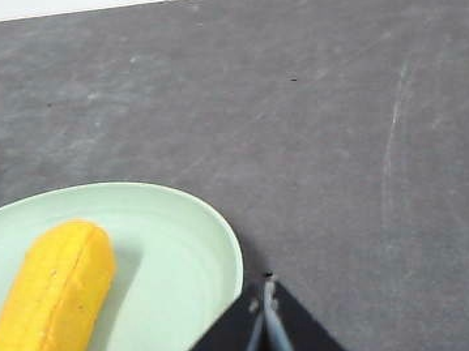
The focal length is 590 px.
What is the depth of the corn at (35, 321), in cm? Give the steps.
Physical span ≈ 4.1 cm
Edge pixels: (2, 308), (88, 343)
Apparent span = √((88 − 2)² + (343 − 308)²) = 93 px
Distance from the camera = focal length × physical span ÷ apparent span = 590 × 4.1 ÷ 93 = 26.0 cm
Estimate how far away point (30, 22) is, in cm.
78.6
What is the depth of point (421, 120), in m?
0.423
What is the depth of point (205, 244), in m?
0.322
